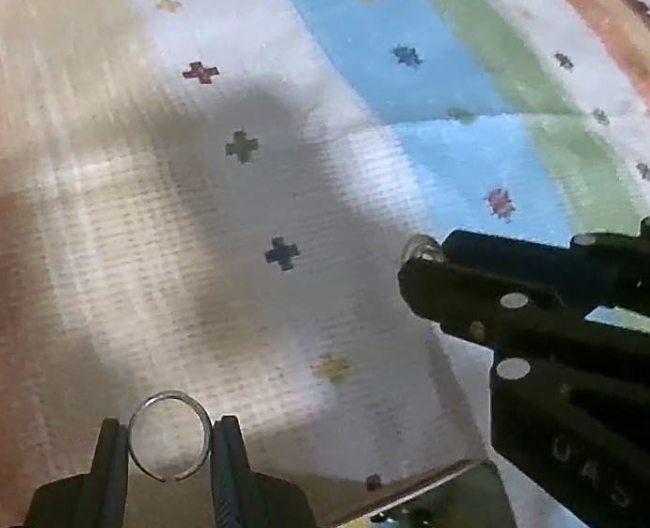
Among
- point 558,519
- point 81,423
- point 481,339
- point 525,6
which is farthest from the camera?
point 525,6

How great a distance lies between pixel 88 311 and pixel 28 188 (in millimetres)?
66

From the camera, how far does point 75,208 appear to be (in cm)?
23.1

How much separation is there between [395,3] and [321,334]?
0.870 feet

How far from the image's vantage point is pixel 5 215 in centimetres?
21.7

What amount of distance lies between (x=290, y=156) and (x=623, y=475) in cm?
22.9

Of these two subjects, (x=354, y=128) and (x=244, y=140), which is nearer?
(x=244, y=140)

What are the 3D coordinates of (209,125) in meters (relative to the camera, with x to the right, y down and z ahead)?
(-0.055, -0.069, 0.274)

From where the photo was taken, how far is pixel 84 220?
230 millimetres

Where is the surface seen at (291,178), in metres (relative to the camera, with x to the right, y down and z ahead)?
(-0.015, -0.041, 0.276)

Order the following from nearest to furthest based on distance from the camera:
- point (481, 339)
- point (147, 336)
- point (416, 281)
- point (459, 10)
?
point (481, 339)
point (416, 281)
point (147, 336)
point (459, 10)

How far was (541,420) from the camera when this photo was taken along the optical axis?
9.8 cm

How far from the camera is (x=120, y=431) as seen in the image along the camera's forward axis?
0.11 m

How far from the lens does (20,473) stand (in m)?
0.17

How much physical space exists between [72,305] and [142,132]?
3.72 inches

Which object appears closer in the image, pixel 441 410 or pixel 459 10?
pixel 441 410

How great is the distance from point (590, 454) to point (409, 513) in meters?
0.14

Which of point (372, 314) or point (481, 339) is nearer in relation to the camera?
point (481, 339)

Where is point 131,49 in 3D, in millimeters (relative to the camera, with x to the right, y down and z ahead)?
(-99, -119, 284)

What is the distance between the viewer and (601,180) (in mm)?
378

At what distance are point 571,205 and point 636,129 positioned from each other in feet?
0.55

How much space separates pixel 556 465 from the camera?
0.09 meters

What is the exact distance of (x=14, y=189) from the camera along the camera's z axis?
0.23 m
